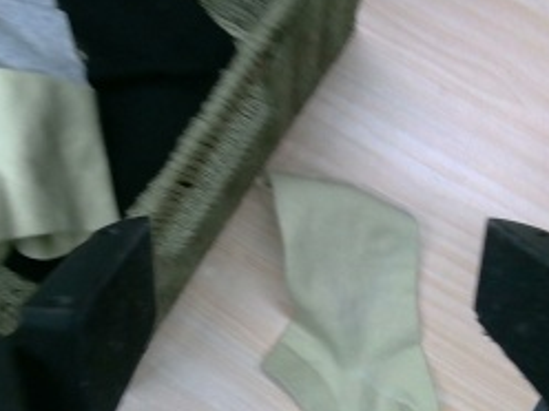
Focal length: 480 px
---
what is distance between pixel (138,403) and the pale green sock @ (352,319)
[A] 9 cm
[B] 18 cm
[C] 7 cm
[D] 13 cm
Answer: [D]
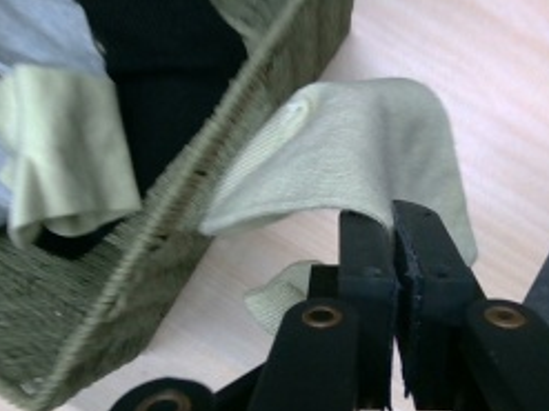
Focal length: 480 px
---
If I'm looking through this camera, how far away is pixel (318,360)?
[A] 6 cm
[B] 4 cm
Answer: [A]
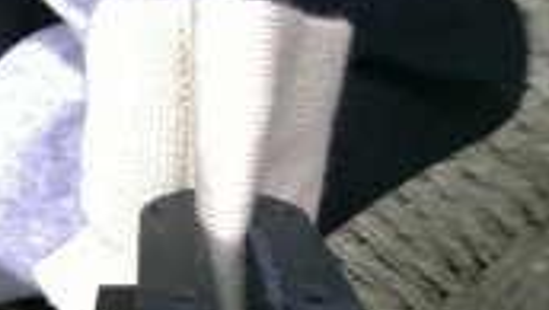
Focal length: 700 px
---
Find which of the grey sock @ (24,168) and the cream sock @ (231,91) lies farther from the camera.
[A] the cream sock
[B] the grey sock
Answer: [B]
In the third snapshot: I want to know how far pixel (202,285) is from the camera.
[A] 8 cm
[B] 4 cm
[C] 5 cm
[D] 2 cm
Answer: [A]
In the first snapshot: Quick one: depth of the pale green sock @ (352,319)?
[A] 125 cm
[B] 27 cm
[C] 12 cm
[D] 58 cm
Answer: [B]
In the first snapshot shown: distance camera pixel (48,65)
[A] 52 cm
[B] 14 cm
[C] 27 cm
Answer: [C]
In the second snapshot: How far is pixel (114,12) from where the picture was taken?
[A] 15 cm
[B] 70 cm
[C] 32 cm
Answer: [C]
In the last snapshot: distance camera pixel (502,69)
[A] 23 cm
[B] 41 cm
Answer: [A]
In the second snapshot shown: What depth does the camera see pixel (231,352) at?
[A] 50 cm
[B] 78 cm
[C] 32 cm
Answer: [C]
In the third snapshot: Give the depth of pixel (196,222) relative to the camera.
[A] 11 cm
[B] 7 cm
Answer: [A]
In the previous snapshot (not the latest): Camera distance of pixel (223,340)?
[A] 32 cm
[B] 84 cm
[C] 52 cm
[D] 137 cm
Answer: [A]
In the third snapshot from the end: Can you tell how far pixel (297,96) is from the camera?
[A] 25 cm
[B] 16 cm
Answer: [A]
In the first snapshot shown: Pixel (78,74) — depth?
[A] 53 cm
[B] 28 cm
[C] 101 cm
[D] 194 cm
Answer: [B]
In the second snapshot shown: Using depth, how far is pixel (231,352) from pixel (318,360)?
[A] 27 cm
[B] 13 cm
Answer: [A]
